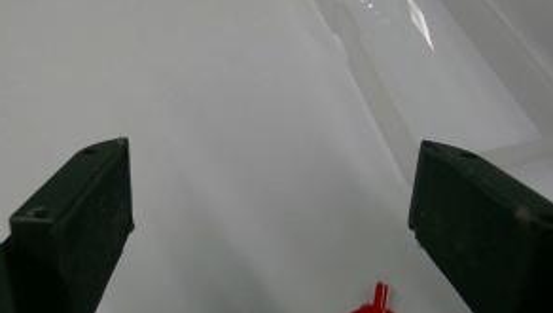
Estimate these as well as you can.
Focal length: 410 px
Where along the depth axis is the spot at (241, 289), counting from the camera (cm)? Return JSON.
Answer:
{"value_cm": 15.5}
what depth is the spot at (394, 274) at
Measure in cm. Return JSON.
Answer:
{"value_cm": 16.2}
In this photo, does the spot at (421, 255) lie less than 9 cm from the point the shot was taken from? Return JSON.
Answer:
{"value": false}
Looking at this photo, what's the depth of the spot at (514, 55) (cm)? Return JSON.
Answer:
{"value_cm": 22.0}
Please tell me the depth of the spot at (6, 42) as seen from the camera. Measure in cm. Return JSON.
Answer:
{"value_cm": 21.0}
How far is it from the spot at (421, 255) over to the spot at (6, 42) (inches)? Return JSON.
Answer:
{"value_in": 9.1}
